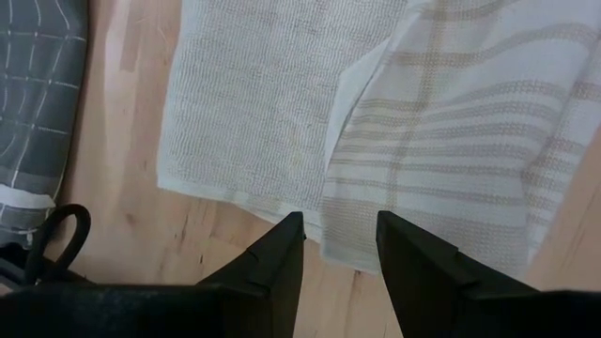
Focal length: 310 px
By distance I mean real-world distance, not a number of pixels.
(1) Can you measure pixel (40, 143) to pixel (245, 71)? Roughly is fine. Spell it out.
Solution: seventeen centimetres
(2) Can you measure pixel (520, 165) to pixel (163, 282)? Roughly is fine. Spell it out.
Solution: twenty-two centimetres
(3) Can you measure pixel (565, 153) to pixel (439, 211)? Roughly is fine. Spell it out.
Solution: six centimetres
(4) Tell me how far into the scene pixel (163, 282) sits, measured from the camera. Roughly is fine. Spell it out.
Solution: twenty-one centimetres
